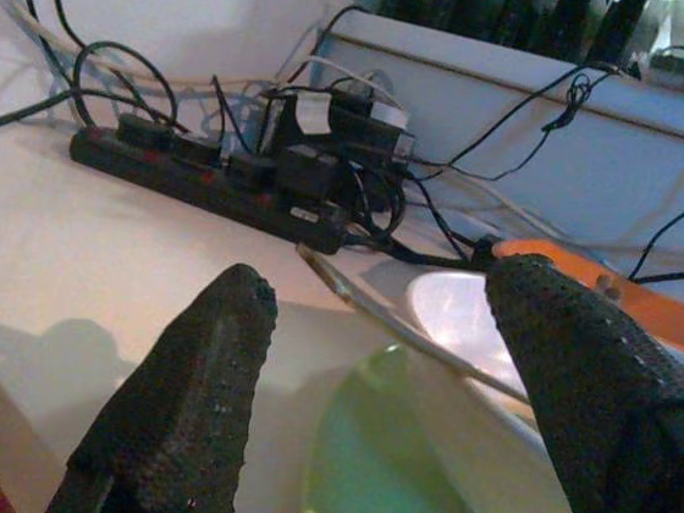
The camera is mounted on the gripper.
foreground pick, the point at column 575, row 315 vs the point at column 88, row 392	The point at column 575, row 315
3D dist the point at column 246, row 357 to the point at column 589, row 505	6 cm
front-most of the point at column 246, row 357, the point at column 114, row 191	The point at column 246, row 357
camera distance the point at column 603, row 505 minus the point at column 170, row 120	-44 cm
